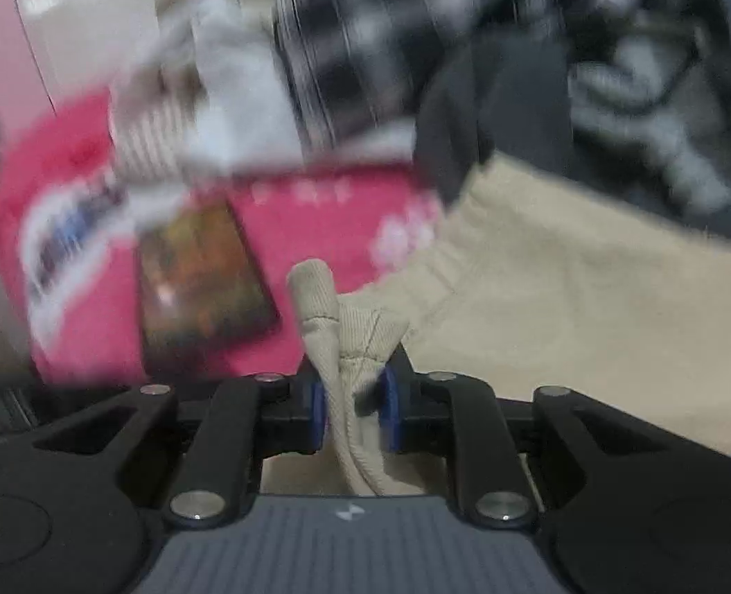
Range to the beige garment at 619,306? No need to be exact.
17 cm.
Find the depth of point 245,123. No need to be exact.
38 cm.
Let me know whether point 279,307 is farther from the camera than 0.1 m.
Yes.
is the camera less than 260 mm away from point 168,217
No.
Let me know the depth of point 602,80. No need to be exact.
28 cm.
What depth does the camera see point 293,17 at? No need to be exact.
34 cm.
